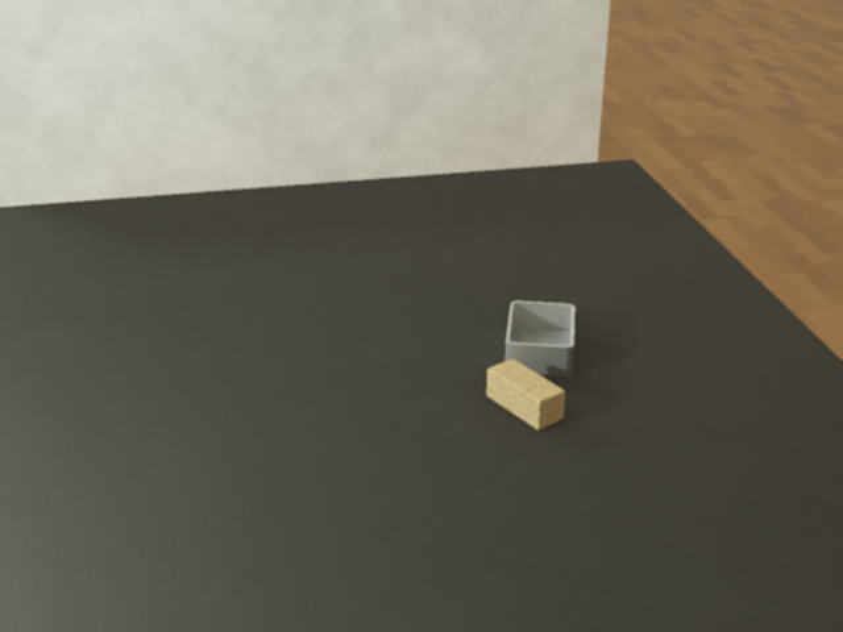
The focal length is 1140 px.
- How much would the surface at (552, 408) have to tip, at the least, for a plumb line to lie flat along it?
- 0 degrees
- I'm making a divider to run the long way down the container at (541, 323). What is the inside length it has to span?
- 6.3 cm
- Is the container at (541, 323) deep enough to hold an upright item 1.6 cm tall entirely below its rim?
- yep
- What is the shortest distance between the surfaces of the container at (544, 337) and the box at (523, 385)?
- 1.8 cm
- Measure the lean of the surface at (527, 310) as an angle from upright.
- 1 degree
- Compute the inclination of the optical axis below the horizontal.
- 29 degrees
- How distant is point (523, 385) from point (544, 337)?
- 10.8 cm
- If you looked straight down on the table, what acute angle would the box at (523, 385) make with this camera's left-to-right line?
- 53 degrees
